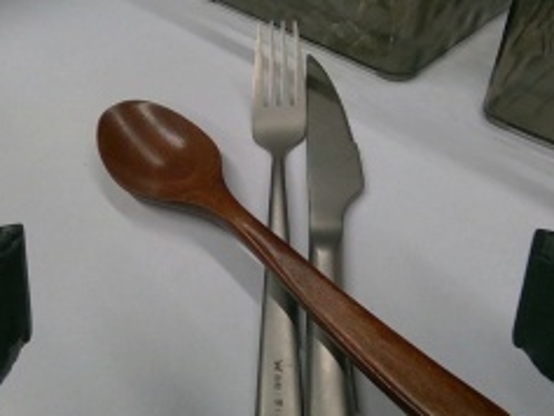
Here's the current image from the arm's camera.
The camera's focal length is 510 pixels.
Work out how far point (99, 54) is from the camera's viewpoint.
=> Approximately 27.2 centimeters.
For my depth test, please say which of point (295, 68) and point (10, 337) is the farther object.
=> Point (295, 68).
the depth at point (141, 80)?
=> Approximately 25.1 centimeters.
